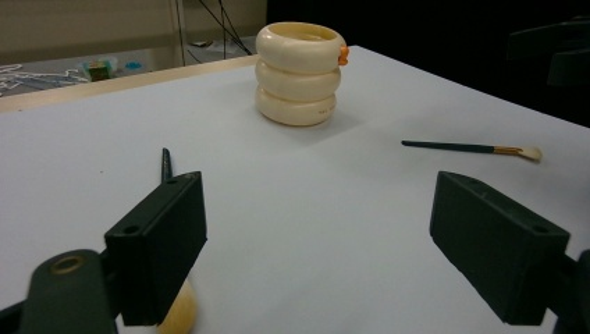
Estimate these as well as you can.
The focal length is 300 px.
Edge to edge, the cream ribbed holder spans 9.5 cm.
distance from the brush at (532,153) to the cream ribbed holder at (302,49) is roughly 30.4 cm
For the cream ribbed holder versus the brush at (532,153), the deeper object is the brush.
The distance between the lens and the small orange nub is 32.7 cm.
